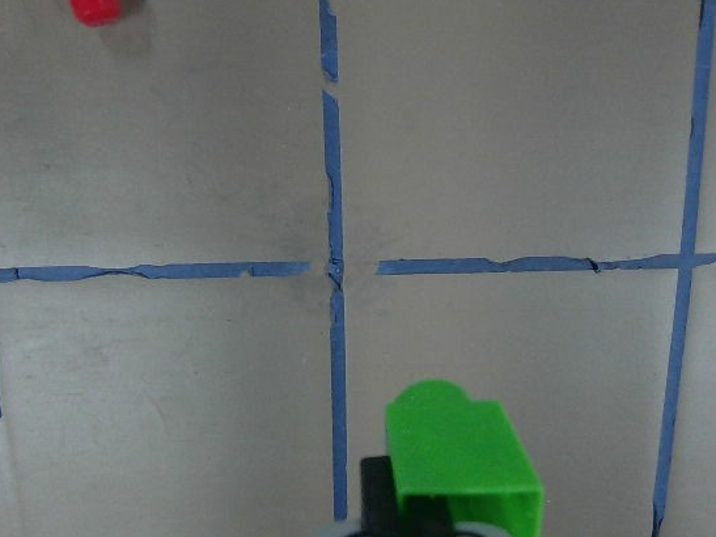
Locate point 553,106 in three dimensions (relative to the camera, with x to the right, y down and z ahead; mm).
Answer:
(124, -103, 391)

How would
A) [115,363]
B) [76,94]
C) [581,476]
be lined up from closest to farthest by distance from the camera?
[76,94]
[115,363]
[581,476]

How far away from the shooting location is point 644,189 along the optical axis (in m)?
0.405

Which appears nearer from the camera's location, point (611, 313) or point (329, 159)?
point (329, 159)

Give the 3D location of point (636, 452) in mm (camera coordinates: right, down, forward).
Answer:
(205, 135, 447)

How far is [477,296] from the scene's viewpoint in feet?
1.367

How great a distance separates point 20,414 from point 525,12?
43.0 cm

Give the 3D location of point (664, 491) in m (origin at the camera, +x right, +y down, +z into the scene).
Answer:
(0.230, 0.168, 0.455)

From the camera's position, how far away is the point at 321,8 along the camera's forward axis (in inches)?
14.69

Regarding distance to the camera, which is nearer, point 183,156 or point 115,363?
point 183,156

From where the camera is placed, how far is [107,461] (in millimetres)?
432

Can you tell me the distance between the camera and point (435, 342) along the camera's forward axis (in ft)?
1.386

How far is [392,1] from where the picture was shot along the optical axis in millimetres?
374

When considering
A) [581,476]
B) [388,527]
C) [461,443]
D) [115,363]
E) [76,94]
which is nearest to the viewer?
[388,527]

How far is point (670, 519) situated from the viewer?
461 mm

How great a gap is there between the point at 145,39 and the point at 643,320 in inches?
14.81

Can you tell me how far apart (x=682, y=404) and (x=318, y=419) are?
26.3 centimetres

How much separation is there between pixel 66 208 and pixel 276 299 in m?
0.148

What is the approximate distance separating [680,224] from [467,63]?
180 millimetres

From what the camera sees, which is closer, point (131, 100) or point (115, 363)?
point (131, 100)

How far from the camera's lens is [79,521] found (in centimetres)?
44.2

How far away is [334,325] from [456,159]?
0.451 feet

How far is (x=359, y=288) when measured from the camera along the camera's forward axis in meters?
0.412
